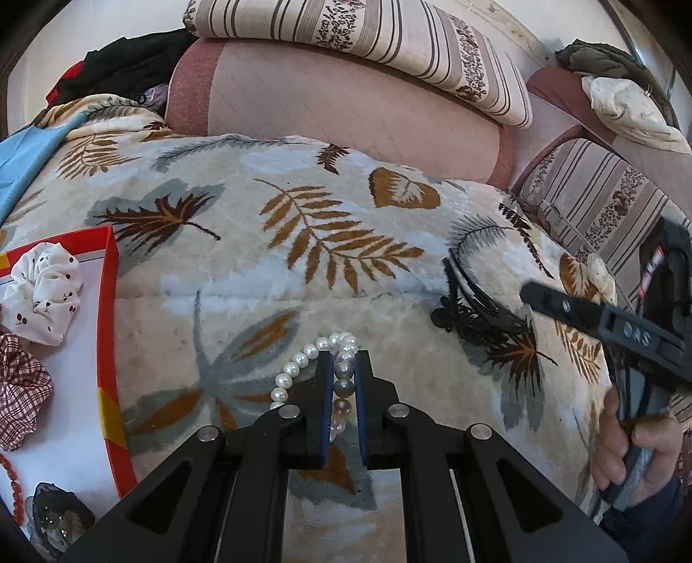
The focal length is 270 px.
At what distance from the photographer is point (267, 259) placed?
200mm

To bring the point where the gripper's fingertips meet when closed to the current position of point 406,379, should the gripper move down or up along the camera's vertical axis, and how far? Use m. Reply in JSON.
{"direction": "down", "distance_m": 0.026}

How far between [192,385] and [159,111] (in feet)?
1.703

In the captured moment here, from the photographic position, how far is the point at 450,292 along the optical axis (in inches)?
9.54

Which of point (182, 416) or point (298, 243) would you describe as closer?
point (182, 416)

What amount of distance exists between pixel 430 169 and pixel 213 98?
0.443m

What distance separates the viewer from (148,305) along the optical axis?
0.460 feet

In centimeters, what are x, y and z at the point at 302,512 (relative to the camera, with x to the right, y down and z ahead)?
(-2.2, 11.4, 10.0)

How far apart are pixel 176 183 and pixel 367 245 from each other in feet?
0.700

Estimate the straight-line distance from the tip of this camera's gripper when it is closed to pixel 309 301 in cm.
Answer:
6.8

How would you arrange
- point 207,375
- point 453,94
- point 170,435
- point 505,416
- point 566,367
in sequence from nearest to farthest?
point 170,435, point 207,375, point 505,416, point 566,367, point 453,94

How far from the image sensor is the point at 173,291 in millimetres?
154

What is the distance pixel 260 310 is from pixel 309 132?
37.3 centimetres

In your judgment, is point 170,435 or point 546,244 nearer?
point 170,435

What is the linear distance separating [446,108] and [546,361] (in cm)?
48.7

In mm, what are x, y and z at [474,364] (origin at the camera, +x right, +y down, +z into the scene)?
(109, 62, 199)

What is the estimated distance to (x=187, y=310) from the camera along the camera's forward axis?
15.0 cm

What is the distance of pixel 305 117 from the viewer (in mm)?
385

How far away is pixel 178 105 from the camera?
0.315m

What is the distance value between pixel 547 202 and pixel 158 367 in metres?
0.769

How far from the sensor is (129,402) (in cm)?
10.1

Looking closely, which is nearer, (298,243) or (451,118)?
(298,243)

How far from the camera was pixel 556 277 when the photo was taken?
37.7cm

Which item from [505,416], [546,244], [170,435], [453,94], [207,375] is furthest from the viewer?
[546,244]

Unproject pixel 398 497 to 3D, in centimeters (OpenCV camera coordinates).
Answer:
(3.2, 12.0, 11.7)

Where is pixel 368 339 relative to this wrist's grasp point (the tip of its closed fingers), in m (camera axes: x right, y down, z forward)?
(0.017, 0.000, 0.053)

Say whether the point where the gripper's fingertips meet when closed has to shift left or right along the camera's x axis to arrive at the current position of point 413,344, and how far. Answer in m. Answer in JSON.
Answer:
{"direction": "right", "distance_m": 0.052}
